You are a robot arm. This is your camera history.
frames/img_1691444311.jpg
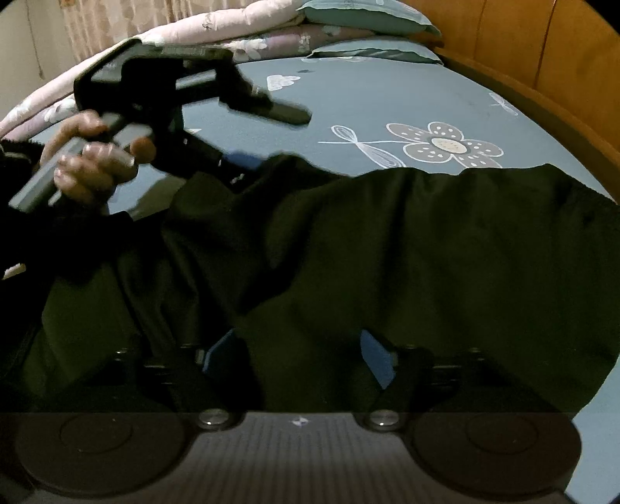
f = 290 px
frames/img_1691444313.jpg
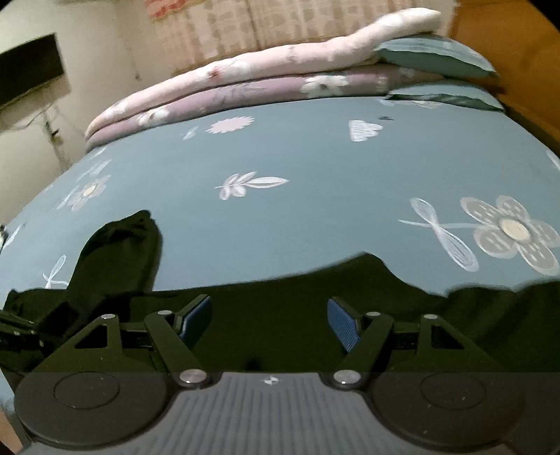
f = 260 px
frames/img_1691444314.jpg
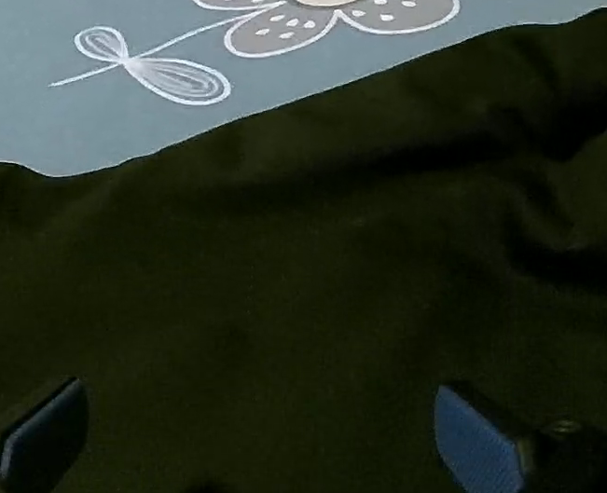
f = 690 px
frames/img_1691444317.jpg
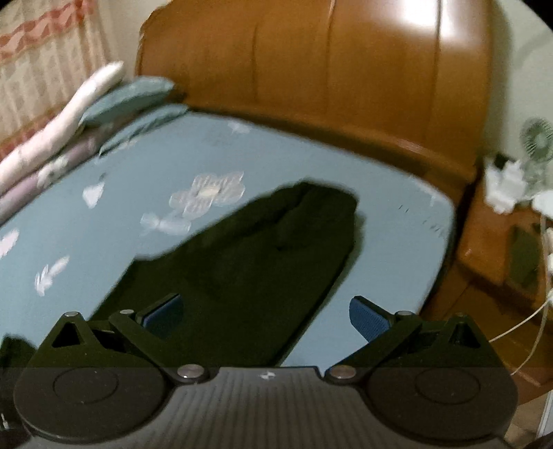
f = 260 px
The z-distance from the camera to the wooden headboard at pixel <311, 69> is 53.6cm.
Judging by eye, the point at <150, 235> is 45.1cm from the camera.
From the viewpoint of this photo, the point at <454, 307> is 39.4cm away.
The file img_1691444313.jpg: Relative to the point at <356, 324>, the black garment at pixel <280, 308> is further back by 11.8cm.
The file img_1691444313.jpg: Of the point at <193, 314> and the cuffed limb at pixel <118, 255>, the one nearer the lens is the point at <193, 314>.
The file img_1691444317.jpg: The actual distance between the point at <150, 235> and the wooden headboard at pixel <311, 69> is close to 53.5cm.
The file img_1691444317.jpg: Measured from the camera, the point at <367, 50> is 41.4cm away.
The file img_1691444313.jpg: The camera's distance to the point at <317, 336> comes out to 19.0cm.
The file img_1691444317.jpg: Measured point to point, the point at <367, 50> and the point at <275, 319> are 55.1cm apart.
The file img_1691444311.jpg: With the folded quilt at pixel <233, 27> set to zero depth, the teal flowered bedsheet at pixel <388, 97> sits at -22.7cm.
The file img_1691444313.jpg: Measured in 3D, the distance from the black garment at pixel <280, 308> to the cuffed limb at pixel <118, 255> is 26.0cm.
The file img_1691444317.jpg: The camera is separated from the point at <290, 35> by 51.7cm.
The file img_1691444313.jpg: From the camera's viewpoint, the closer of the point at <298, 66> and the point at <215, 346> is the point at <215, 346>.
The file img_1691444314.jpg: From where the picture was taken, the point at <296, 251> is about 23.1cm away.
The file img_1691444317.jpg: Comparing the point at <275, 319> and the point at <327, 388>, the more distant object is the point at <275, 319>.
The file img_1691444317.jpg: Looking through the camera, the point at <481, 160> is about 38.1cm away.
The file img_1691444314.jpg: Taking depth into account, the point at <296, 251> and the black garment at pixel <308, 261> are 0.6cm apart.
